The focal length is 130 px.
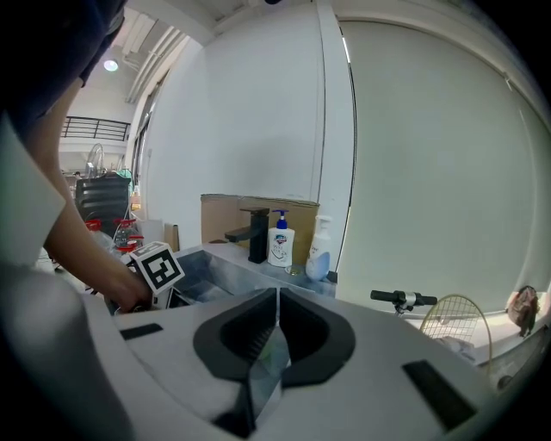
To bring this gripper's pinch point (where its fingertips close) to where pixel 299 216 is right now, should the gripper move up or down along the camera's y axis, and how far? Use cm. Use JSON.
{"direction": "up", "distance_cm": 7.2}

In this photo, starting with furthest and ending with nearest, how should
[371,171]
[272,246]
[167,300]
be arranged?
[371,171]
[272,246]
[167,300]

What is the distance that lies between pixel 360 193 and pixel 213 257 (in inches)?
26.18

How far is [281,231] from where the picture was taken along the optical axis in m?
0.364

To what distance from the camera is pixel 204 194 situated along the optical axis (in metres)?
0.637

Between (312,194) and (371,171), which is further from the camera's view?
(371,171)

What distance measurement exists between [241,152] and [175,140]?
2.645 ft

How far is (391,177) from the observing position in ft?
1.514

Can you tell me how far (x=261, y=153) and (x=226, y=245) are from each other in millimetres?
401

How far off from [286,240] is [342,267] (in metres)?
0.434

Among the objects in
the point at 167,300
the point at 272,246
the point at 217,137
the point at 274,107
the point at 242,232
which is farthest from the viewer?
the point at 217,137

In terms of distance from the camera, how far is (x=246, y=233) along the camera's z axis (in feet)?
1.073

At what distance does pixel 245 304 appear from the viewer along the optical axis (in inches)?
2.92

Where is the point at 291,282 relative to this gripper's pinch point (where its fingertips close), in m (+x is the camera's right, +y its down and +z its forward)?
(0.042, 0.101, 0.206)

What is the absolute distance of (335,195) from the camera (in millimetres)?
376

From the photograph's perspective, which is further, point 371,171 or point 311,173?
point 371,171

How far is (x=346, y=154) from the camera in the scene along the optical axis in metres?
0.345

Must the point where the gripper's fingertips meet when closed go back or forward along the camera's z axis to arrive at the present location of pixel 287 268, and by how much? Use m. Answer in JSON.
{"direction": "forward", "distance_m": 0.272}

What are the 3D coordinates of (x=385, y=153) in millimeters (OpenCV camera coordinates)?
(495, -316, 454)

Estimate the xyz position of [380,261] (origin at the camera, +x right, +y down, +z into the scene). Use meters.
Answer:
(0.502, 0.191, 0.526)

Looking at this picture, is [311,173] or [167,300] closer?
[167,300]

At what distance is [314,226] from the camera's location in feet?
1.302

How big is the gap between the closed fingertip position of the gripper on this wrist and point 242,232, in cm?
22.6

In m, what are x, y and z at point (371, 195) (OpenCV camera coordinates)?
(0.431, -0.121, 0.514)

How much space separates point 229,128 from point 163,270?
2.189 ft

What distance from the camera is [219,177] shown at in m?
0.598

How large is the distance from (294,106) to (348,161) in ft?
1.018
